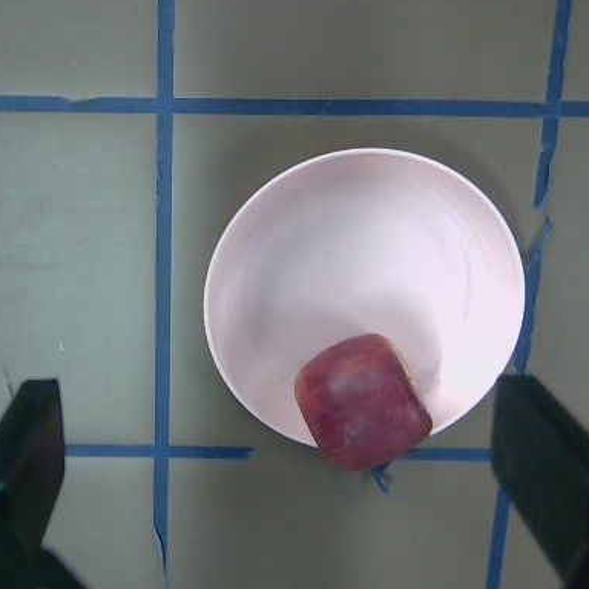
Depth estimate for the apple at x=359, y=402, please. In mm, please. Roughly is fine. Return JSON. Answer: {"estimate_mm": 413}
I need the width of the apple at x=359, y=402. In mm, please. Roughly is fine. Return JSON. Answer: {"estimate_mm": 65}
